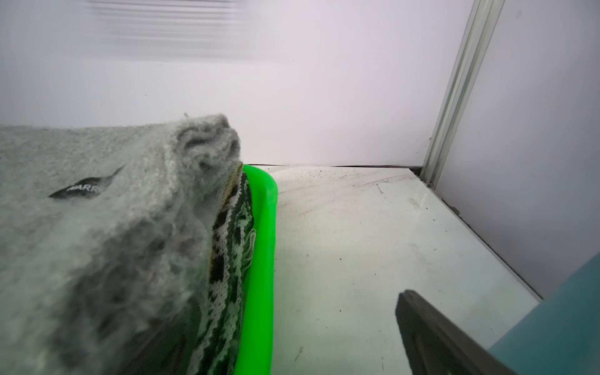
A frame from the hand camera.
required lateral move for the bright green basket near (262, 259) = left
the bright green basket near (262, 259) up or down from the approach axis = down
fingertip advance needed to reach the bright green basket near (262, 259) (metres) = 0.051
